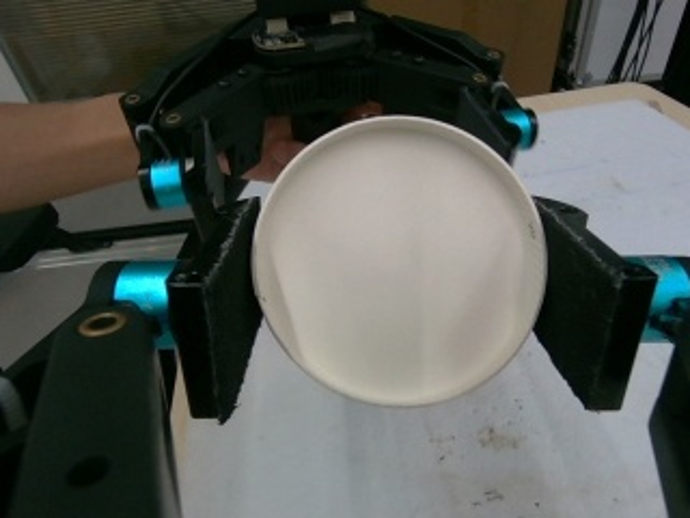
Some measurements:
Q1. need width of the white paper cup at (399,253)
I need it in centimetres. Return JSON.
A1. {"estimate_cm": 6}

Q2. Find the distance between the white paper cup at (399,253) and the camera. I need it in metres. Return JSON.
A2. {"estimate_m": 0.10}

